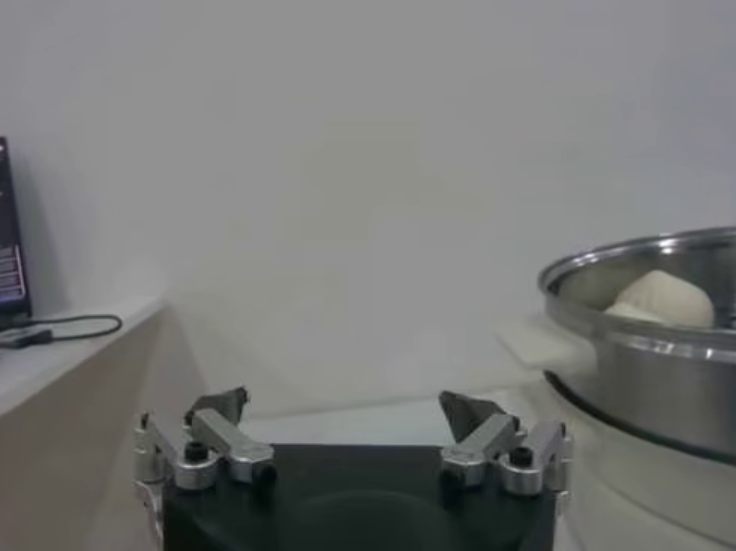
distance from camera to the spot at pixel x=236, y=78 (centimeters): 65
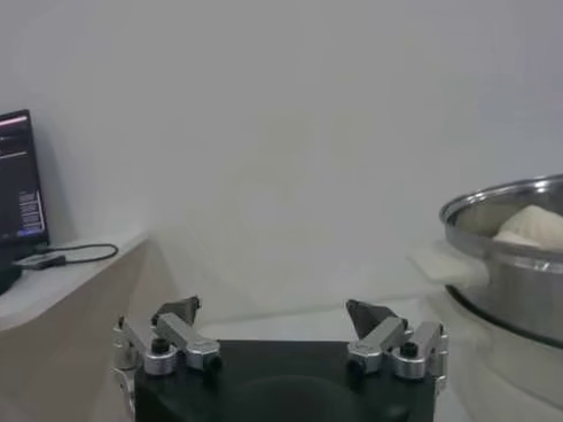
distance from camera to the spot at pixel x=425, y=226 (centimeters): 68
